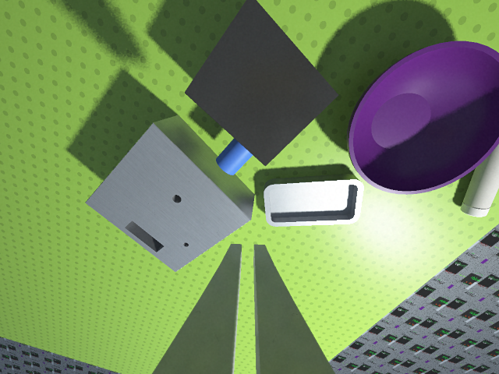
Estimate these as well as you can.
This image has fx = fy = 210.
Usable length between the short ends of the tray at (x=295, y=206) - 2.9 in
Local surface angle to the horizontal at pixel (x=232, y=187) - 90 degrees
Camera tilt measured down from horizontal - 64 degrees
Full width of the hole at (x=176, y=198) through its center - 0.3 in
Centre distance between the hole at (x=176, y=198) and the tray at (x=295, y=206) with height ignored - 4.3 in
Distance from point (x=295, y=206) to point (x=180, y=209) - 4.0 in
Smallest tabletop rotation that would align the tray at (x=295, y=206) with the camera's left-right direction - 6 degrees
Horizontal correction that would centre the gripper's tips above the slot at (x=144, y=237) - 4.1 in
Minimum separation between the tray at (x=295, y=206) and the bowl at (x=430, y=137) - 0.4 in
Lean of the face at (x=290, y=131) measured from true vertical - 90 degrees
